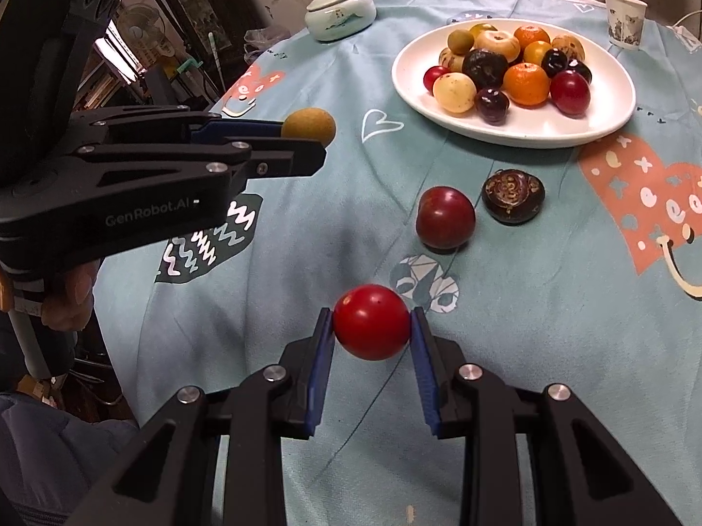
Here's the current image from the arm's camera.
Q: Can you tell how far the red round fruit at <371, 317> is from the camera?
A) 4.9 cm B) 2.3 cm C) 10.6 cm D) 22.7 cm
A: C
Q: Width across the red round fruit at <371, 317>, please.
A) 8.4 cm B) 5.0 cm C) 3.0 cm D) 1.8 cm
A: C
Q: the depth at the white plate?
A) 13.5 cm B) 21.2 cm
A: B
